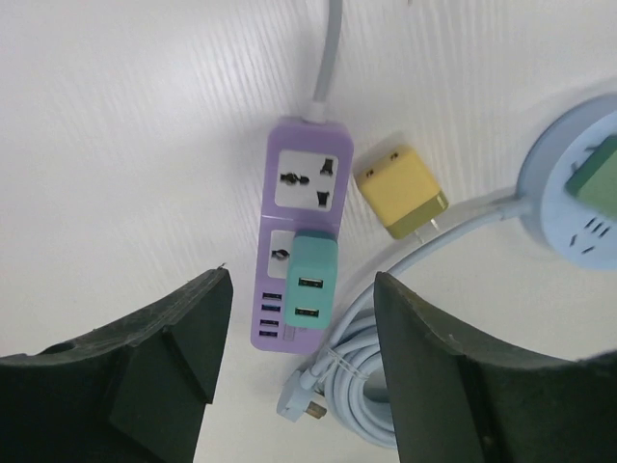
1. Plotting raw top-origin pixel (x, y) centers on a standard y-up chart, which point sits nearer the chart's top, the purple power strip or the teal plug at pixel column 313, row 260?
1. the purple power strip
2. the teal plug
2.
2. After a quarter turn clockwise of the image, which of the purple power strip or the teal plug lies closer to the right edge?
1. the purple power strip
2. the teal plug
1.
